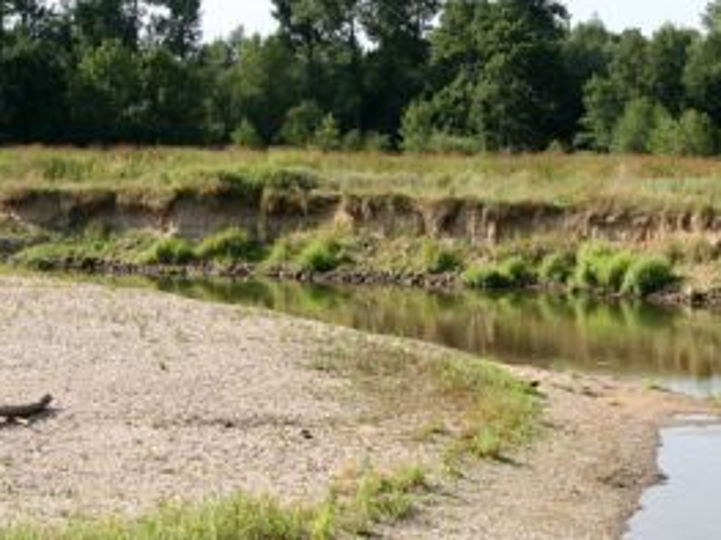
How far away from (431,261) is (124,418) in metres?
28.7

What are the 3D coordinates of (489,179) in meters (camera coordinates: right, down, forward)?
(4.05, -2.84, 54.78)

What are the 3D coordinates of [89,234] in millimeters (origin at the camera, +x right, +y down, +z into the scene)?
(-8873, -1169, 57810)

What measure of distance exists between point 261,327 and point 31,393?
8.72m

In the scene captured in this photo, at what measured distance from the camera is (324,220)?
55.8 m

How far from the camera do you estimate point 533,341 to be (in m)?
37.7

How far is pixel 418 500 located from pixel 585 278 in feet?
94.8

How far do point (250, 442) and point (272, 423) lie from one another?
1.39 meters

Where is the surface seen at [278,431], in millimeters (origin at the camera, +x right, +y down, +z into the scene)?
(-1074, 2120, 23010)

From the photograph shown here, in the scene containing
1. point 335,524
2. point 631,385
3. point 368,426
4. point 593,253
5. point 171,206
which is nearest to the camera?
point 335,524

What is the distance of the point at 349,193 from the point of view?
2186 inches

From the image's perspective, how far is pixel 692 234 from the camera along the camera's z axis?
47.4 metres

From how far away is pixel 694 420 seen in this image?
2750 cm

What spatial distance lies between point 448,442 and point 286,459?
2.70 meters

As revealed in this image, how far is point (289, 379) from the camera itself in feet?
88.9

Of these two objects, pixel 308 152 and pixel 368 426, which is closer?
pixel 368 426

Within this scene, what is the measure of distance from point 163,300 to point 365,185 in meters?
19.8

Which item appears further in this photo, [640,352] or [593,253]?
[593,253]

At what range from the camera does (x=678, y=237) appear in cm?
4772

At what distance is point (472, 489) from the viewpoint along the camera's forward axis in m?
20.7

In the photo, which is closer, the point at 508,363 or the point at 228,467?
the point at 228,467

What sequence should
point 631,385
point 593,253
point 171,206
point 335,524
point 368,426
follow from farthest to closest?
point 171,206 → point 593,253 → point 631,385 → point 368,426 → point 335,524

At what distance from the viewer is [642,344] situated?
3727 cm
